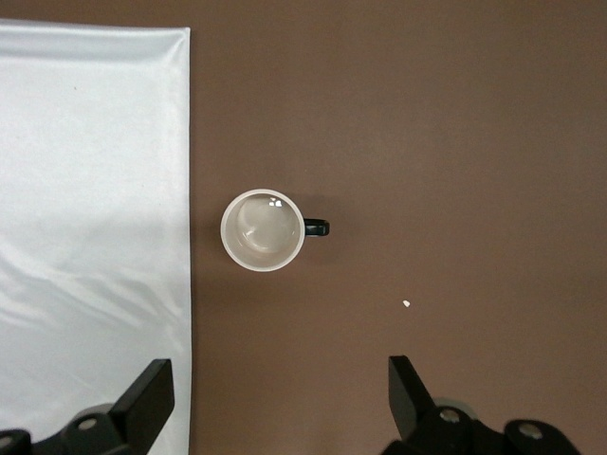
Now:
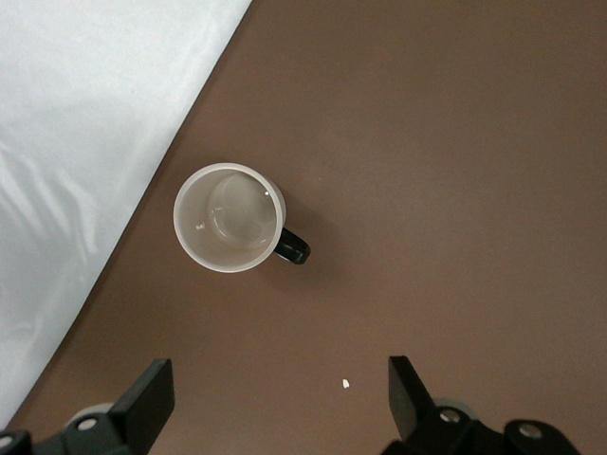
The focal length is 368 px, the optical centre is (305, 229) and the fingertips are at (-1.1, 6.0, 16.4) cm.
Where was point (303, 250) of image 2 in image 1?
[323, 224]
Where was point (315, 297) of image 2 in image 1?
[350, 253]
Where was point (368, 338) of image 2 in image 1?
[404, 264]
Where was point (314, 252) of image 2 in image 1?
[332, 222]
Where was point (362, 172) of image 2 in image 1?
[332, 149]
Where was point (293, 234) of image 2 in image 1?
[310, 219]
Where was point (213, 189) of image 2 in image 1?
[236, 221]
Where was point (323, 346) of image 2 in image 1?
[376, 286]
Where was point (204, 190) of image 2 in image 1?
[233, 223]
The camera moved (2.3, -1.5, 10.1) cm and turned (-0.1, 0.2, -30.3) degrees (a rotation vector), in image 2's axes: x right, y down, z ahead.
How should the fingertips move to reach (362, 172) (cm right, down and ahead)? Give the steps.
Same point in image 1: (332, 149)
Lens distortion: small
With the camera's turn undone = (332, 149) rotated by (0.1, -0.2, 30.3) degrees = (368, 173)
Disparity in x = 368 − 362 = 6 px, too small to triangulate
Estimated depth ≈ 39.0 cm
Right of the camera = (x − centre x) × depth ÷ focal length = (362 − 305) × 39.0 ÷ 368 = 6.0 cm
Down from the camera = (y − centre y) × depth ÷ focal length = (172 − 229) × 39.0 ÷ 368 = -6.0 cm
From the fingertips = (right, down, depth) − fingertips = (6.0, -6.0, 39.0) − (-1.1, 6.0, 16.4) = (7.1, -12.0, 22.6) cm
Between the fingers? no
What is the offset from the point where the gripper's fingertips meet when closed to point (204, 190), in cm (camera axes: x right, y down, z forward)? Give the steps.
Same point in image 1: (233, 223)
Lens distortion: small
With the camera's turn undone = (233, 223) rotated by (0.1, -0.2, 30.3) degrees = (245, 187)
Disparity in x = 245 − 204 = 41 px
Pixels from centre = 245 − 305 = -60 px
Depth = (focal length × move right − pixels from centre × move ahead) ÷ disparity = (368 × 2.3 − (-60) × 10.1) ÷ 41 = (846.4 − (-606)) ÷ 41 = 1452.4 ÷ 41 = 35.4 cm
Right of the camera = (x − centre x) × depth ÷ focal length = (204 − 305) × 35.4 ÷ 368 = -9.7 cm
Down from the camera = (y − centre y) × depth ÷ focal length = (190 − 229) × 35.4 ÷ 368 = -3.8 cm
From the fingertips = (right, down, depth) − fingertips = (-9.7, -3.8, 35.4) − (-1.1, 6.0, 16.4) = (-8.6, -9.8, 19.0) cm
Between the fingers? no
